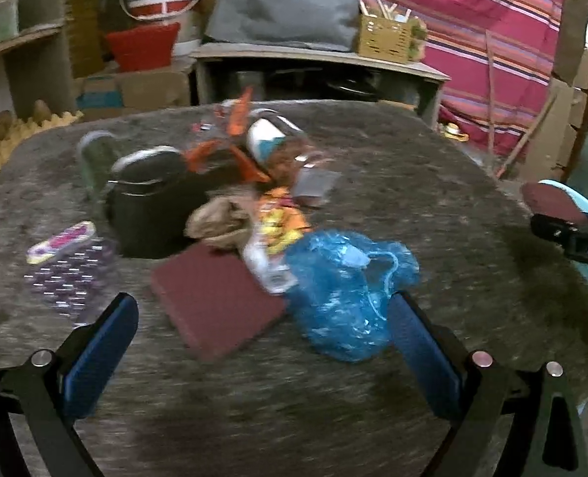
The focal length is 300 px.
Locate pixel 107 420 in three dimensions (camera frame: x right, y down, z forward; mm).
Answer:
(-101, 107, 125)

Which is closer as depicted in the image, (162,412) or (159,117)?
(162,412)

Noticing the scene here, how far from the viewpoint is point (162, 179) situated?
184 mm

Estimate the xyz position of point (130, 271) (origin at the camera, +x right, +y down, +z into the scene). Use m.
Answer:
(-0.125, 0.028, 0.210)

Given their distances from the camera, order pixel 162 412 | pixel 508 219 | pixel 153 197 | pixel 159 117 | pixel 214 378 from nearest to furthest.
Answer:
1. pixel 162 412
2. pixel 214 378
3. pixel 153 197
4. pixel 508 219
5. pixel 159 117

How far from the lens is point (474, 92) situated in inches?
45.55

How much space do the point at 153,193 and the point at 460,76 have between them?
147.0cm

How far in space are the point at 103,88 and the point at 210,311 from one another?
76.6 centimetres

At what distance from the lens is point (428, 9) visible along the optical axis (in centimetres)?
90.4

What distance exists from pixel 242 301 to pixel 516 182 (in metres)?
1.90

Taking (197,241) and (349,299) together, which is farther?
(197,241)

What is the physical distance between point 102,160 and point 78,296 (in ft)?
0.46

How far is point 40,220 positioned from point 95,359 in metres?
0.27

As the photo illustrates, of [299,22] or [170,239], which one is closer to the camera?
[170,239]

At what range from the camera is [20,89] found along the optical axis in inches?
21.03

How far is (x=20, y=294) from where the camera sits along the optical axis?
16.9 cm

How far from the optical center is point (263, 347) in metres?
0.18

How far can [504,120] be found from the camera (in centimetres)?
123.7

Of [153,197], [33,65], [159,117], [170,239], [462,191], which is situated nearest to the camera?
[153,197]

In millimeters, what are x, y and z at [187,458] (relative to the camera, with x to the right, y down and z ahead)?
(-50, 116, 120)

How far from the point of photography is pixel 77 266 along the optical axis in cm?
19.1

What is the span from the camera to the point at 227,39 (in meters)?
0.83

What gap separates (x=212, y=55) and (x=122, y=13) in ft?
1.49
